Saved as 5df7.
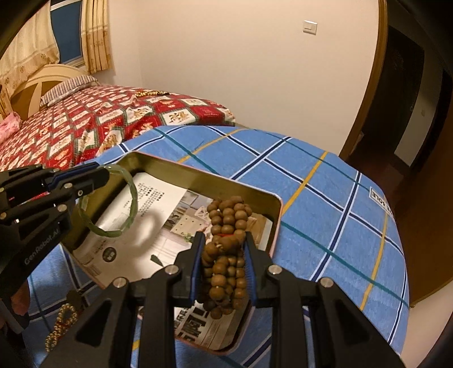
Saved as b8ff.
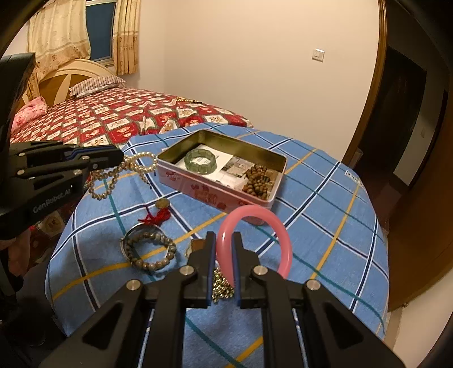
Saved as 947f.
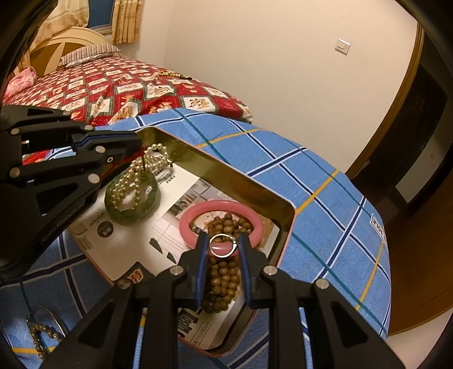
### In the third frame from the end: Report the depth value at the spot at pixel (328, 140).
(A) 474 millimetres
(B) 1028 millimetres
B

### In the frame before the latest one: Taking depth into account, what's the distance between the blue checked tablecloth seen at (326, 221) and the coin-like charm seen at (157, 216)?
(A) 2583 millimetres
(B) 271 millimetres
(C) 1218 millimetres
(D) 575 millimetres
B

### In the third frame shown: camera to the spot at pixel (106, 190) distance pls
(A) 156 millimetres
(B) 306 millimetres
A

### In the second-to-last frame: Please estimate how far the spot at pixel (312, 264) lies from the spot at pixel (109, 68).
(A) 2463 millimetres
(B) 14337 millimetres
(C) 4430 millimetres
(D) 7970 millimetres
A

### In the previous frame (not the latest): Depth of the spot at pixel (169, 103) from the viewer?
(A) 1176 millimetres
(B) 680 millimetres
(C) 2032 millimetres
B

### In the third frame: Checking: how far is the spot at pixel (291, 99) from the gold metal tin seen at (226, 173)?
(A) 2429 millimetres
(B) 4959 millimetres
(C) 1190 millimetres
C

